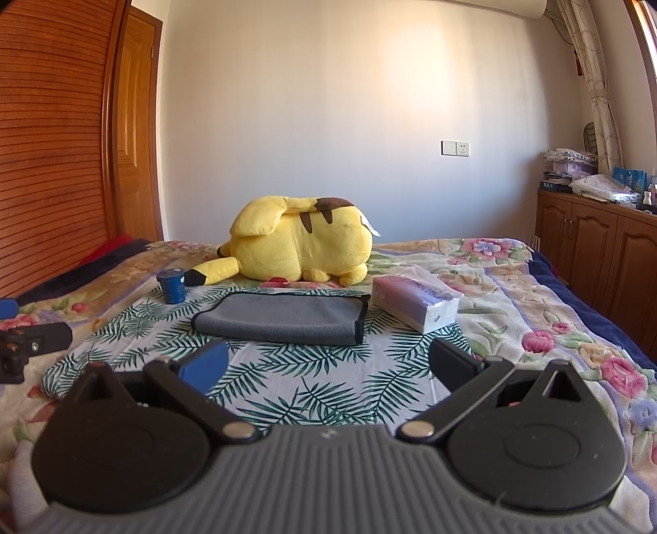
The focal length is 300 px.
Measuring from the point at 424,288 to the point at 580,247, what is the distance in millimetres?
1189

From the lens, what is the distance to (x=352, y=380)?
1.197 feet

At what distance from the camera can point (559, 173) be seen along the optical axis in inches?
49.85

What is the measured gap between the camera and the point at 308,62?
4.732 ft

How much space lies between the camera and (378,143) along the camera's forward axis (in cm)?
154.7

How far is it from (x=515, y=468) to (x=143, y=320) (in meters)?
0.616

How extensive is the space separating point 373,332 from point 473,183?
55.72 inches

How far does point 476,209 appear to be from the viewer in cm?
157.7

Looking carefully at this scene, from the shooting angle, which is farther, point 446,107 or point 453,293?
point 446,107

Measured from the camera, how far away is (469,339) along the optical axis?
462mm

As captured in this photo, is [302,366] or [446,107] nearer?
[302,366]

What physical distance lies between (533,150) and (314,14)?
5.009 feet

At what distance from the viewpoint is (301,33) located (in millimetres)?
1383

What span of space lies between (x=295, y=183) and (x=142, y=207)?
972mm

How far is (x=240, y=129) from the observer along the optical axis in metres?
1.606

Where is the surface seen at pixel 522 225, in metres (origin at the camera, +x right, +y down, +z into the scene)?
(1.156, -0.263, 1.555)

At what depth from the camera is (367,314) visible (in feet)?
1.787

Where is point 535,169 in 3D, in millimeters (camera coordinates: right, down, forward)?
(1226, -595, 1437)

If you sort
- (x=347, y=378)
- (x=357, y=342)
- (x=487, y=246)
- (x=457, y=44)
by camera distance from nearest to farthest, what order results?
(x=347, y=378)
(x=357, y=342)
(x=487, y=246)
(x=457, y=44)

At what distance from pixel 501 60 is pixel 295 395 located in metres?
1.977

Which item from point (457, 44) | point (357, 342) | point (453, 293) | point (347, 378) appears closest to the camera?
point (347, 378)

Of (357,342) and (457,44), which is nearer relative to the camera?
(357,342)

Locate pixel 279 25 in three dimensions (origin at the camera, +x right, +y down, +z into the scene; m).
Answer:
(-0.300, -1.458, 1.375)
